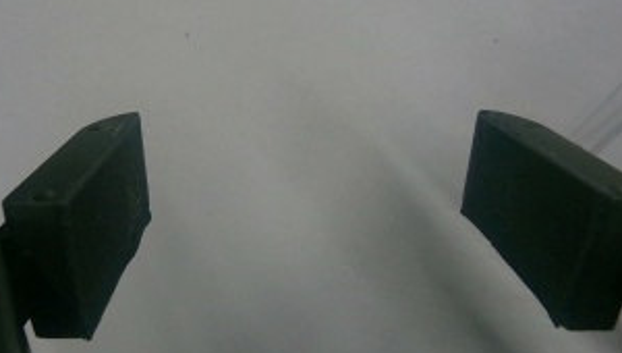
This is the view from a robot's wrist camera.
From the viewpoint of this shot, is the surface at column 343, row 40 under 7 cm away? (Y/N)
N

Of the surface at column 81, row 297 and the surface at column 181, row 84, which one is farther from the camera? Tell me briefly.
Looks like the surface at column 181, row 84.

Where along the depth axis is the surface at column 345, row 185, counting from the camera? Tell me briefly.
It's 14.5 cm away.

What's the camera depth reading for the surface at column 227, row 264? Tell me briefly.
Its depth is about 14.5 cm.

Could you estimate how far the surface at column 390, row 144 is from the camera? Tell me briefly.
That's 14.6 cm.

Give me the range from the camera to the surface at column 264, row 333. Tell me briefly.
I'd say 13.7 cm.

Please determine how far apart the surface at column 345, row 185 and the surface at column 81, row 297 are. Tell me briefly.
Somewhere around 8.9 cm.

